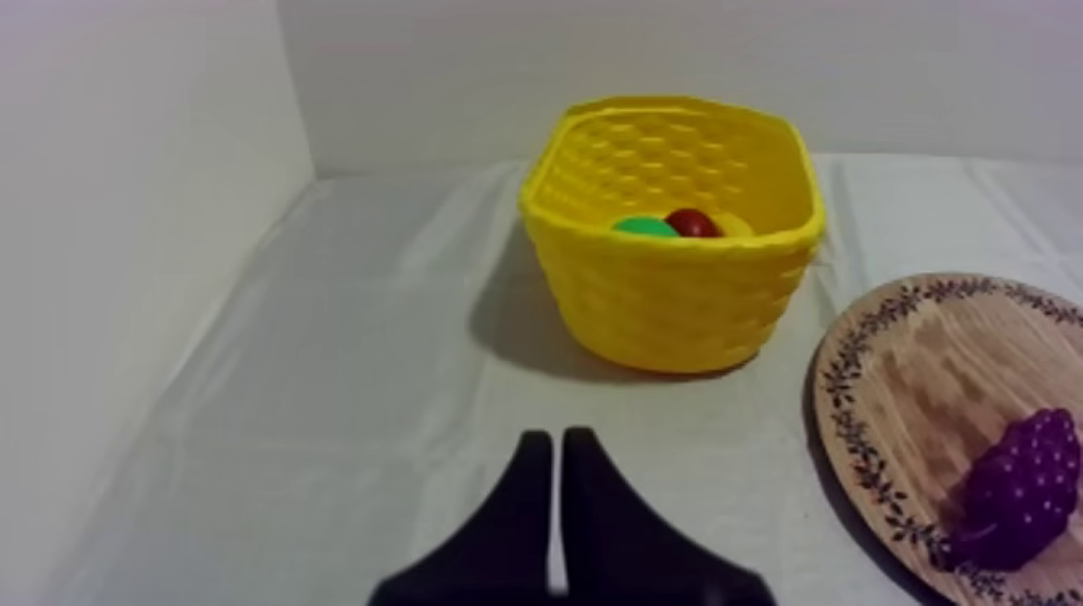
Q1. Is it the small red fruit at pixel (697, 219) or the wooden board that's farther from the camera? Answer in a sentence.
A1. The small red fruit is farther.

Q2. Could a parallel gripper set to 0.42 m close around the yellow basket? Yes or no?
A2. yes

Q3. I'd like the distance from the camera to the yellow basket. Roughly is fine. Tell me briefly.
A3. Estimated at 0.37 m.

